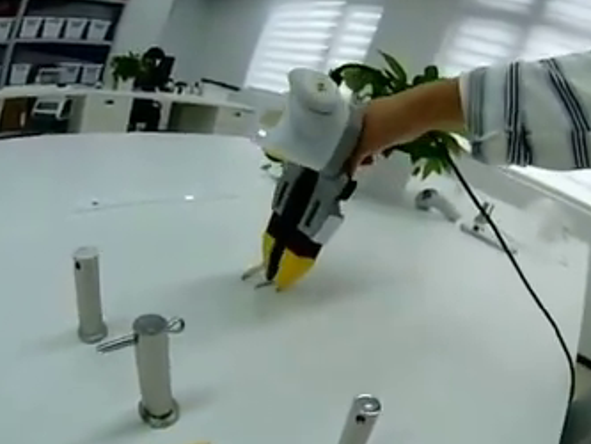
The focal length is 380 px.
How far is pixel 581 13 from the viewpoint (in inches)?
67.78

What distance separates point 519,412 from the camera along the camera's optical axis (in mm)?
247

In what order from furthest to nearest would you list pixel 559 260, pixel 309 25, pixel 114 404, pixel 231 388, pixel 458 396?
1. pixel 309 25
2. pixel 559 260
3. pixel 458 396
4. pixel 231 388
5. pixel 114 404

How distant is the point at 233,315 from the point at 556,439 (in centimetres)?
29.8

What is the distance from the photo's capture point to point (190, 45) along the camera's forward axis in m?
4.78

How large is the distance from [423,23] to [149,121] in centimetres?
264.5

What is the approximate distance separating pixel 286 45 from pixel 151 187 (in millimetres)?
3571

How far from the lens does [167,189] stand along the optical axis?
1.978ft

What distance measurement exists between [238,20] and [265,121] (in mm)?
4781

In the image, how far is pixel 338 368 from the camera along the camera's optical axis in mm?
276

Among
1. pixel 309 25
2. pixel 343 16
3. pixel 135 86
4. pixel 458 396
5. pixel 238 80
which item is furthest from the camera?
pixel 238 80

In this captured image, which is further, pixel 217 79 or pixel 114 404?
pixel 217 79

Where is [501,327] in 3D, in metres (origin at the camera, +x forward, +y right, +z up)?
(0.397, 0.249, -0.127)

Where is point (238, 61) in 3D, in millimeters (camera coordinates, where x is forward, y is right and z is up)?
(4229, -783, 1909)

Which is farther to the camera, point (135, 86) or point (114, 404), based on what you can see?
point (135, 86)

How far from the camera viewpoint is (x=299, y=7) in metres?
3.61

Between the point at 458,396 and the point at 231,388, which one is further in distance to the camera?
the point at 458,396

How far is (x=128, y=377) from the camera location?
0.729 feet

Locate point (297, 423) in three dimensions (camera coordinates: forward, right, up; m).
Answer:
(0.216, -0.005, -0.125)

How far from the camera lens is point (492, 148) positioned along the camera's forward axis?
263mm

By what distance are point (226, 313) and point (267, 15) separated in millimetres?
4414

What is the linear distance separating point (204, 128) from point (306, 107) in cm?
315.8

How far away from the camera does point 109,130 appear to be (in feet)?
8.28
